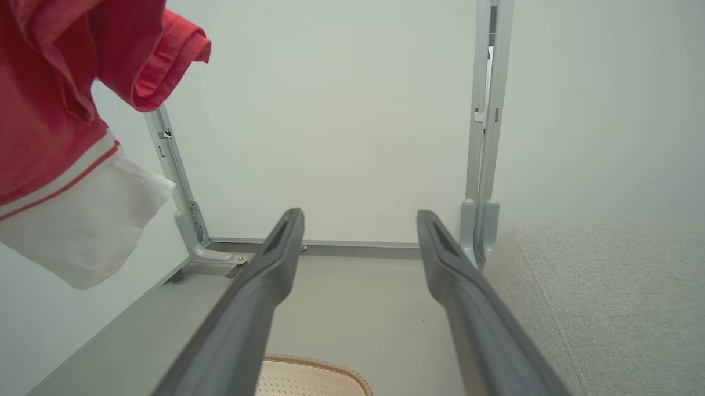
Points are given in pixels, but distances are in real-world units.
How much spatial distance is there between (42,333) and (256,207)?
605 millimetres

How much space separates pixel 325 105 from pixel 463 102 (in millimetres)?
385

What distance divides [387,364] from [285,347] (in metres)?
0.258

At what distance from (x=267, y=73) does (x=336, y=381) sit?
0.788 meters

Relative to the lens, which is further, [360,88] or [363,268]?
[363,268]

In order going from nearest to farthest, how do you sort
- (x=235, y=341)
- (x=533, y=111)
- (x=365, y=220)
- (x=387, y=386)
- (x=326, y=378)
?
(x=235, y=341) → (x=326, y=378) → (x=387, y=386) → (x=533, y=111) → (x=365, y=220)

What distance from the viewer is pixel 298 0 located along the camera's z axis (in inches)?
28.75

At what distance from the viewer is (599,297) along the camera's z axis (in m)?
0.320

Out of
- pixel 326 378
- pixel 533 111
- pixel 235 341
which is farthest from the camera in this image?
pixel 533 111

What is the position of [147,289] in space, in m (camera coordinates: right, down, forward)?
(-0.604, 0.270, 0.817)

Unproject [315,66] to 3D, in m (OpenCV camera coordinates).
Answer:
(-0.102, -0.369, 0.788)

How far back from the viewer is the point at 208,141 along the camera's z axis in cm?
93.9

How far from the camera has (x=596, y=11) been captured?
61.6 cm

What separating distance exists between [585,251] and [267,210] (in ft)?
2.879

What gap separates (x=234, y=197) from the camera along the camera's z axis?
1.009 meters

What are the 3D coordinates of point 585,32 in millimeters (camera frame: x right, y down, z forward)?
(546, -387, 636)

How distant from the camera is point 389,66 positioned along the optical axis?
75.5 cm

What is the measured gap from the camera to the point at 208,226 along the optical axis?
108.2cm

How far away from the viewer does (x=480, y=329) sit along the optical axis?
0.215 feet

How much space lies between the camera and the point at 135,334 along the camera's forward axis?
2.597 ft

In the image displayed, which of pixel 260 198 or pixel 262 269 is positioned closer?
pixel 262 269

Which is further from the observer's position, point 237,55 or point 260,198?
point 260,198

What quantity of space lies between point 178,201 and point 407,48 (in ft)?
2.773
